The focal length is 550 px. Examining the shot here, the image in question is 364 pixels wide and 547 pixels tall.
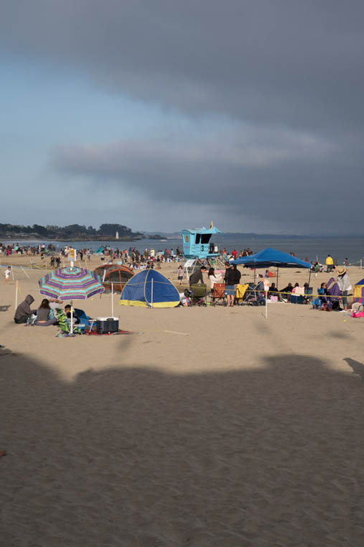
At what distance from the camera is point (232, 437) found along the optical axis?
7.30 meters

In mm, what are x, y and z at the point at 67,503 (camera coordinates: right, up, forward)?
(-1129, -2278, 5418)

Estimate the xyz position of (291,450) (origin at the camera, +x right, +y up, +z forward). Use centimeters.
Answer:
(138, -224, 686)

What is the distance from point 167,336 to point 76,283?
9.53ft

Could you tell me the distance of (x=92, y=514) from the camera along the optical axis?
5.21m

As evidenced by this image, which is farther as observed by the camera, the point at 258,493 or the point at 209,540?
the point at 258,493

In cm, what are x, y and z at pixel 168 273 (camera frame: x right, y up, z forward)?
(-103, -3, 4215)

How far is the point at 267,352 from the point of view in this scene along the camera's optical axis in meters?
13.1

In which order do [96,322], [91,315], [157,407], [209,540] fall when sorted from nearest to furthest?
[209,540] < [157,407] < [96,322] < [91,315]

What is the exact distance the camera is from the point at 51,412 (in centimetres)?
838

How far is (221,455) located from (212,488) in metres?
0.90

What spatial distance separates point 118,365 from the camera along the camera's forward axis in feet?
38.3

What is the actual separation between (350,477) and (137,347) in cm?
817

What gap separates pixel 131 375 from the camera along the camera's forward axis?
10.8 meters

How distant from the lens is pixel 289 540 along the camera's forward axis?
186 inches

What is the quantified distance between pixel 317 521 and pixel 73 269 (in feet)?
37.1

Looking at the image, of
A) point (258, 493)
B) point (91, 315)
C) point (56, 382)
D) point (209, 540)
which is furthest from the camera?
point (91, 315)

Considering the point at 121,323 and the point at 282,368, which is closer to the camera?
the point at 282,368

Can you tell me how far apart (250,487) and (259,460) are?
2.51 feet

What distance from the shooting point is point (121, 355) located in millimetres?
12720

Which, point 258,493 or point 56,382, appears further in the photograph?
point 56,382

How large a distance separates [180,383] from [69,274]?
6.08 m

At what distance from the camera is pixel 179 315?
19868 mm
